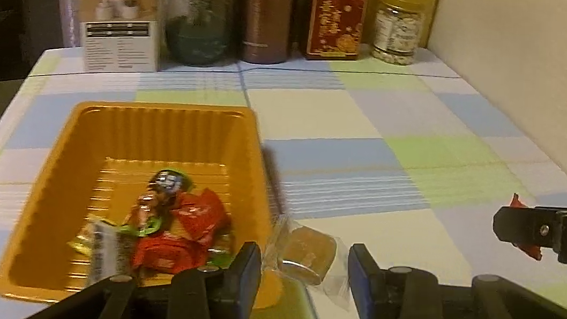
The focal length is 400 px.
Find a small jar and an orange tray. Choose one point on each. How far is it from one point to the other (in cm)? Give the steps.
Small jar: at (399, 28), depth: about 75.0 cm
Orange tray: at (48, 164), depth: about 31.9 cm
Gap in the image plane: about 49.8 cm
Depth gap = 75.0 - 31.9 = 43.1 cm
Total distance = sqrt(gap in the image plane^2 + depth gap^2) = sqrt(49.8^2 + 43.1^2) = 65.9 cm
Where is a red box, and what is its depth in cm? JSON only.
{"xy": [338, 16], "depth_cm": 70.8}
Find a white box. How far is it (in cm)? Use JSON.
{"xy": [120, 13], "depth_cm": 55.9}
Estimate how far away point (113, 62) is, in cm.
60.5
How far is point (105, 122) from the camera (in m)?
0.42
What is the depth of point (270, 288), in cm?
26.1
